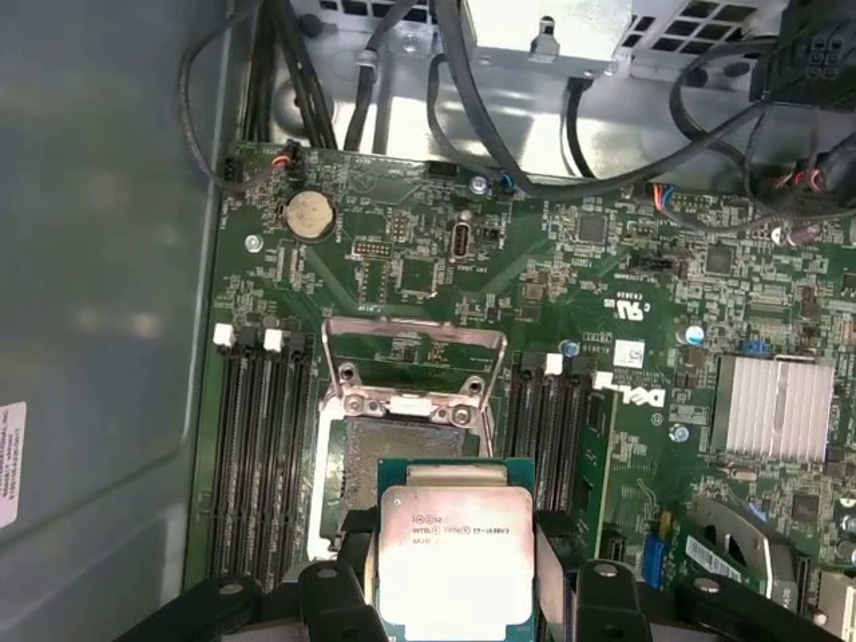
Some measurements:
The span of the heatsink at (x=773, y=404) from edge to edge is 4.9 cm.
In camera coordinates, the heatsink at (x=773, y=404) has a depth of 22.6 cm.
